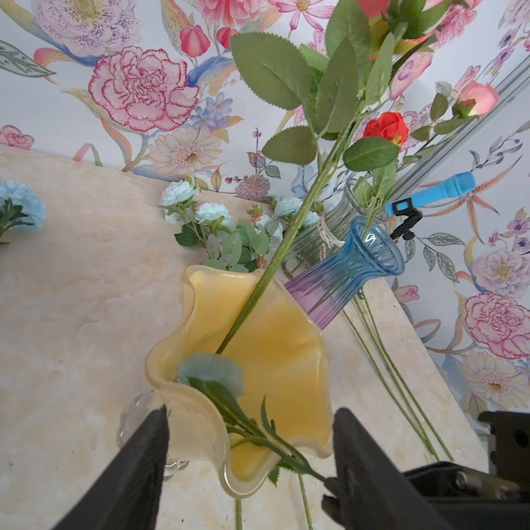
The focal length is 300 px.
I'm aiming for the yellow wavy-rimmed vase seen at (282,348): left or right from here?
Answer: Right
How much approach distance remains between the fingertips and the yellow wavy-rimmed vase seen at (282,348) (centimeters)?
Answer: Approximately 12.9 centimeters
